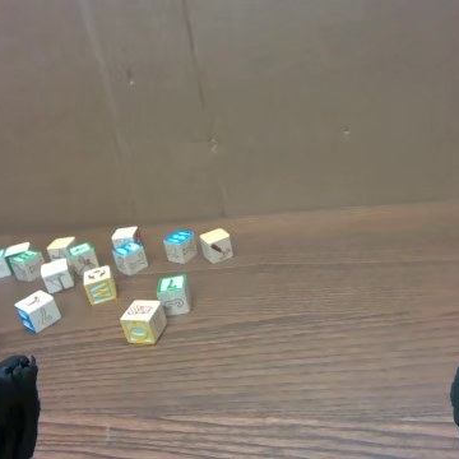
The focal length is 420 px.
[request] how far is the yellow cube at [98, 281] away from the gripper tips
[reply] The gap is 41.6 centimetres.
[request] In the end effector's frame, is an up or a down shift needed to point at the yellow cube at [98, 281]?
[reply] The gripper should go down.
